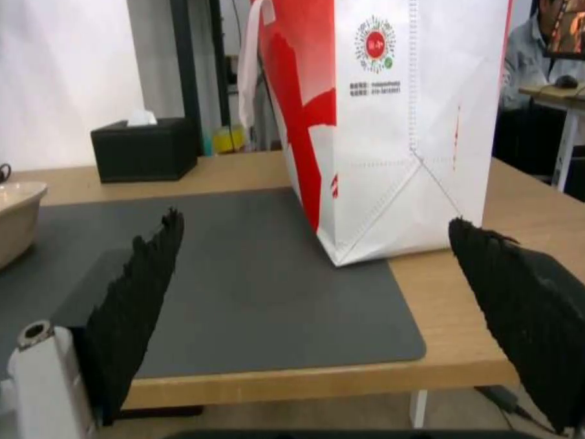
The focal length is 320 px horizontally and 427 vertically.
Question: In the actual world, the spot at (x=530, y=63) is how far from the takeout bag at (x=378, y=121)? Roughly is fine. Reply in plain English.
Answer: It's about 219 cm.

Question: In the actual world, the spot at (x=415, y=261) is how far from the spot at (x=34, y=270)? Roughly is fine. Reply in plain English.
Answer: It's about 54 cm.

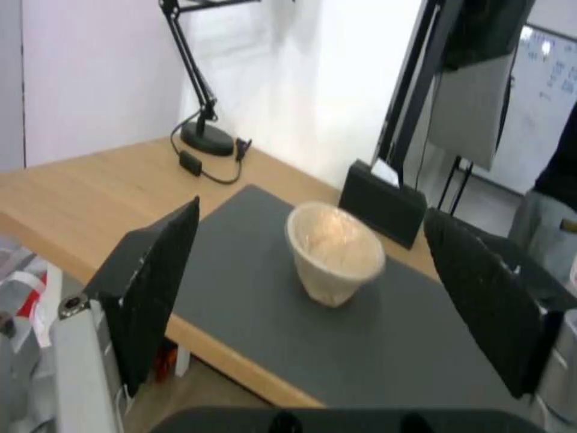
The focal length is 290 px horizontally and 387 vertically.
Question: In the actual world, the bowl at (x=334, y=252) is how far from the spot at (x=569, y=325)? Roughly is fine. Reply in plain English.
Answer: It's about 44 cm.

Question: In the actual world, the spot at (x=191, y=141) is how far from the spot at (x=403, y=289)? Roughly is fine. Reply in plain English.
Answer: It's about 57 cm.

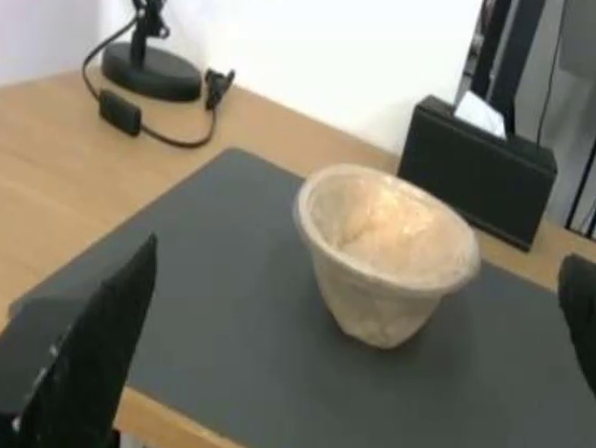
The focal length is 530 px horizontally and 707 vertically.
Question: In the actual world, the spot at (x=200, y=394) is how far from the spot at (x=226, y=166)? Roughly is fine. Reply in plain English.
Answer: It's about 32 cm.

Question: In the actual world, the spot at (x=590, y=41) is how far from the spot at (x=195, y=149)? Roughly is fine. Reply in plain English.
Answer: It's about 179 cm.

